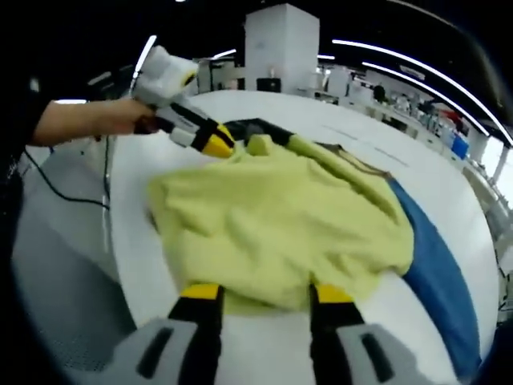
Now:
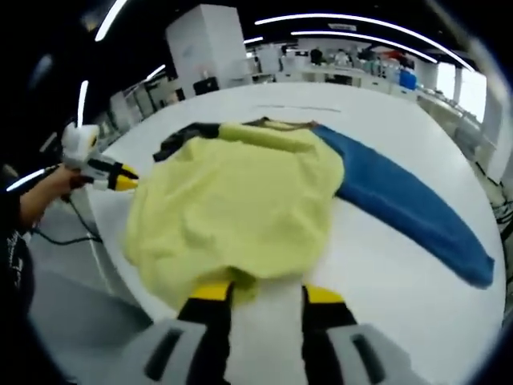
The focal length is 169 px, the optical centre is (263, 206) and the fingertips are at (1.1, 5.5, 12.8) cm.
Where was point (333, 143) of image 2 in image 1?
[405, 206]
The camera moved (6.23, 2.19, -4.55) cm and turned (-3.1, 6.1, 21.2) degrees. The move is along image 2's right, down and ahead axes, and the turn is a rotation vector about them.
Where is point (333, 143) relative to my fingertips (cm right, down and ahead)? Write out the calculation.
In image 1: (405, 206)
Lens distortion: too large to triangulate
Depth by eye ≈ 25.4 cm
Right of the camera ≈ 11.7 cm
Down from the camera ≈ -10.7 cm
From the fingertips = (right, down, depth) - fingertips = (11.7, -10.7, 25.4) - (1.1, 5.5, 12.8) = (10.6, -16.2, 12.6) cm
Would closing now pinch that exact spot? no
